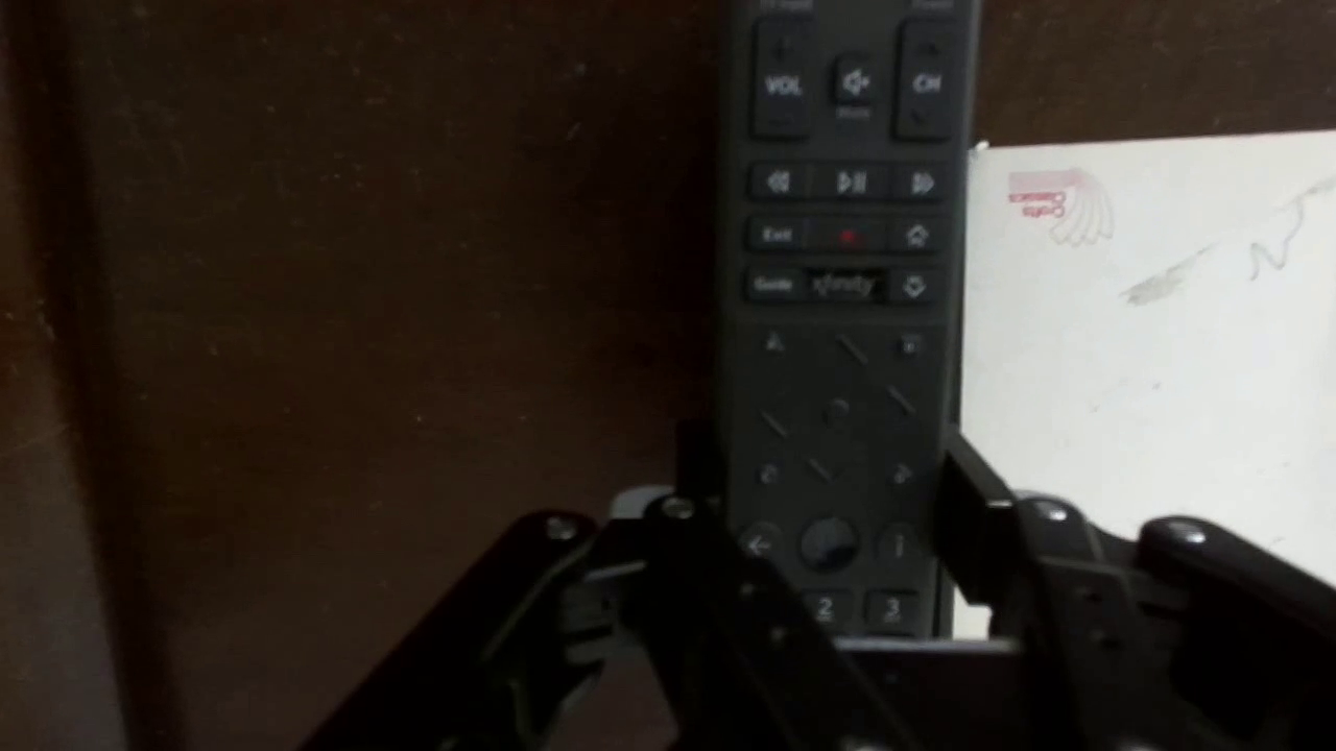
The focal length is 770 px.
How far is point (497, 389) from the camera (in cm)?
20.5
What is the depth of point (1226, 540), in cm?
11.6
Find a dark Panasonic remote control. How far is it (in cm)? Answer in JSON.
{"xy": [847, 69], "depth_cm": 13.2}
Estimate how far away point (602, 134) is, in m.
0.19
